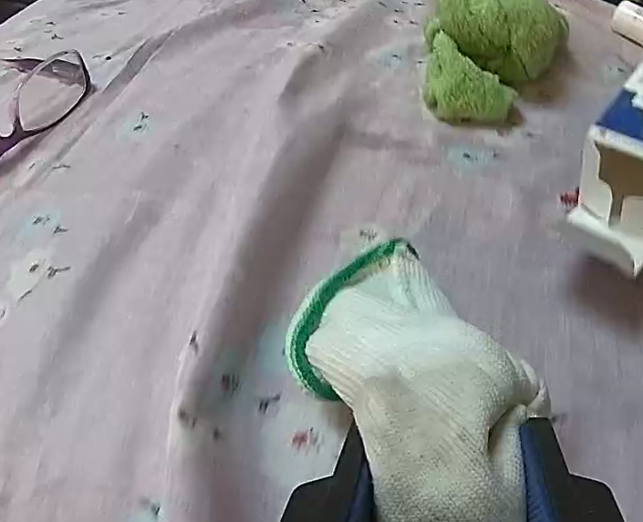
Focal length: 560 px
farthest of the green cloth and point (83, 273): The green cloth
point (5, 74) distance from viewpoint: 0.304 m
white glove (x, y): (429, 404)
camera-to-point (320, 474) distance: 0.145 m
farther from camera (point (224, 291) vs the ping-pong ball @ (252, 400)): Not in view
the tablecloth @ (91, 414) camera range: 0.156 m
